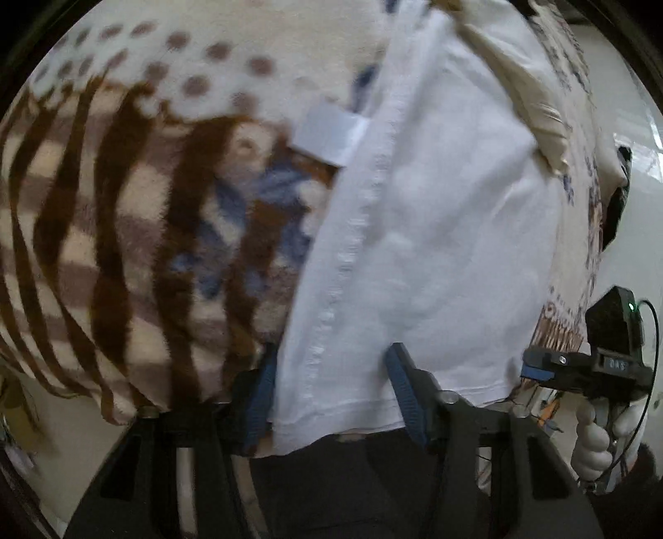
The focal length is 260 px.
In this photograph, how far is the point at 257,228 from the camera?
86mm

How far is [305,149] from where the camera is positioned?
3.39 inches

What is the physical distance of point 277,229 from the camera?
0.090m

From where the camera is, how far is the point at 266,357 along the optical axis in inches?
3.76

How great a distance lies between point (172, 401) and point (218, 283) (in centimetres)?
5.6

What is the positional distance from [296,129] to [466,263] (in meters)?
0.121

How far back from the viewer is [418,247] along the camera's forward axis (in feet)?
0.388

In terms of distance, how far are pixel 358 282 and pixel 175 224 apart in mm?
76

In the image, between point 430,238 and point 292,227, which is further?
point 430,238

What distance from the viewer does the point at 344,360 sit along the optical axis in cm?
11.4

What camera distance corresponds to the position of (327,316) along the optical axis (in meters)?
0.103

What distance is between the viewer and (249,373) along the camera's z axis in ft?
0.286

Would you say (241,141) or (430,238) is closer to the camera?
(241,141)

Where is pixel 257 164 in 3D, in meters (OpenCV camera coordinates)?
(-0.027, -0.042, 0.081)

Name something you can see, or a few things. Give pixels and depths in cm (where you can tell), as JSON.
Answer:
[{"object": "fleece blanket", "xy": [124, 215], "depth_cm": 6.4}, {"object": "white garment", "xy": [426, 231], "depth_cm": 11.6}, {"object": "white label", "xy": [326, 135], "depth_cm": 8.7}, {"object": "cream cloth", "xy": [531, 96]}]

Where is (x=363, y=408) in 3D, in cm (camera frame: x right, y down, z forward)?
(1.7, 7.0, 12.6)

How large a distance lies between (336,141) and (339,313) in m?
0.071
